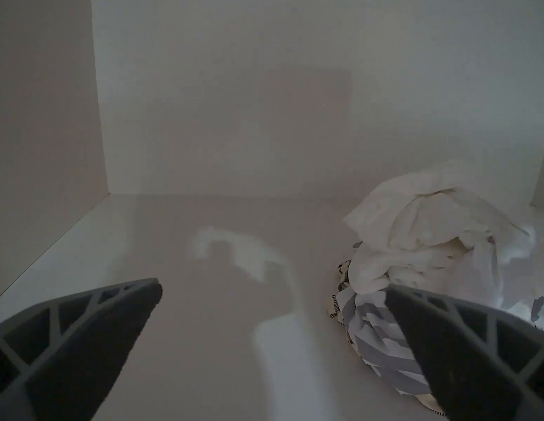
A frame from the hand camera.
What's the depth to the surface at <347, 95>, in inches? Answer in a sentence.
The surface at <347, 95> has a depth from the camera of 24.8in.
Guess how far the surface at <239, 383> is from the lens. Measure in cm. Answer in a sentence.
Along the camera's viewing axis, the surface at <239, 383> is 29.8cm out.
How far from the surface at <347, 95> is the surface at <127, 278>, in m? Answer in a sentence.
The actual distance between the surface at <127, 278> and the surface at <347, 95> is close to 0.493m.
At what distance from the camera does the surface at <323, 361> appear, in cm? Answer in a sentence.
Measured from the camera, the surface at <323, 361> is 32.3cm away.
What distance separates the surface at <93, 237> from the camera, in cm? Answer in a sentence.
In camera coordinates, the surface at <93, 237> has a depth of 52.9cm.
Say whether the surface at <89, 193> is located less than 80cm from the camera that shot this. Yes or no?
Yes.
